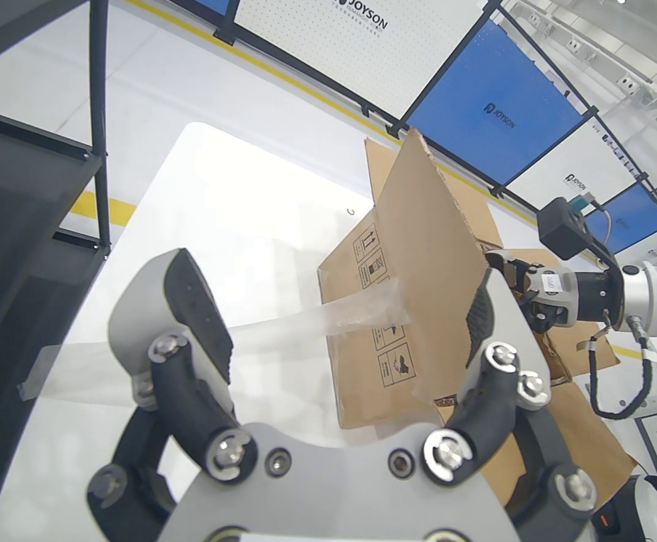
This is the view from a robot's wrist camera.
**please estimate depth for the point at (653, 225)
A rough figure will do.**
About 3.3 m from the camera.

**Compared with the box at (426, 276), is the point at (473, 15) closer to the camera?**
No.

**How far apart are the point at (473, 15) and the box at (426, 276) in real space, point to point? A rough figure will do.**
~2.5 m

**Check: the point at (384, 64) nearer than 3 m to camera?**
Yes.

